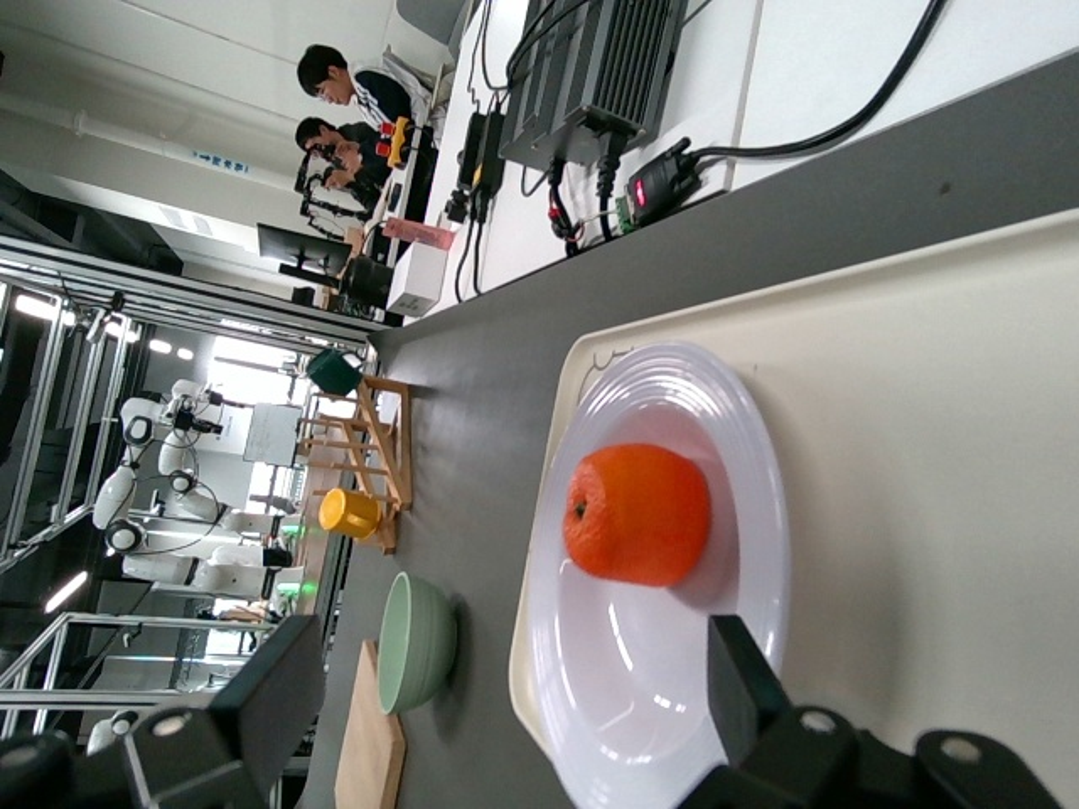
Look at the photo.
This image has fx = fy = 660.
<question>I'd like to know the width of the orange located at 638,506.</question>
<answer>6.8 centimetres</answer>
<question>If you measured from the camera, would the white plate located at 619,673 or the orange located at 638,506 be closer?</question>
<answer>the orange</answer>
